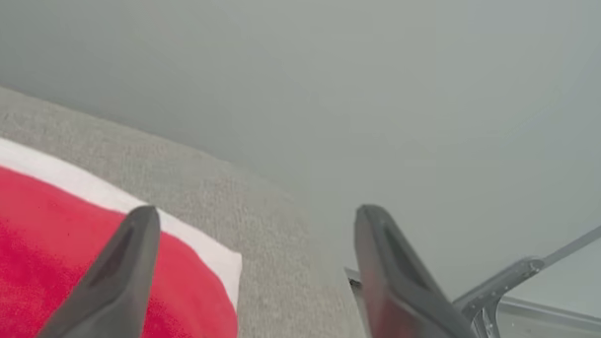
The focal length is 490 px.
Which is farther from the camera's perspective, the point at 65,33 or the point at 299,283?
the point at 65,33

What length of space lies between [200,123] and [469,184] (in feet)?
1.10

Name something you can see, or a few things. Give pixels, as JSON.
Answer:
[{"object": "white band", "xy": [10, 154]}]

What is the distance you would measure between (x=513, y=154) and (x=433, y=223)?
140 mm

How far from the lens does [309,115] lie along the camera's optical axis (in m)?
0.54

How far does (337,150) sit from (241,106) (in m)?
0.13

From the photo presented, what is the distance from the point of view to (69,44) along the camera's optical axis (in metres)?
0.45

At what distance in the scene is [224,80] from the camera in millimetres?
498

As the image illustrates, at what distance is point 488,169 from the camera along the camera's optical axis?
0.60 m

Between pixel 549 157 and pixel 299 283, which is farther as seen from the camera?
pixel 549 157

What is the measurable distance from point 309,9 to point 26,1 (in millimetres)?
258

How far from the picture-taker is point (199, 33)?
0.46m

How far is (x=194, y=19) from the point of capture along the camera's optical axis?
44.8cm

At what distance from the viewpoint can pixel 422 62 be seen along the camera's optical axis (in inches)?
19.75

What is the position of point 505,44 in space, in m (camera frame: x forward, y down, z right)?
(0.492, -0.119, 0.196)

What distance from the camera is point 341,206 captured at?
64.0 centimetres

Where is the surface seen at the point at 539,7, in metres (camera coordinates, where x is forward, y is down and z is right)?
(0.469, -0.148, 0.216)

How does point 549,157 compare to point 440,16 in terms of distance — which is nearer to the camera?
point 440,16
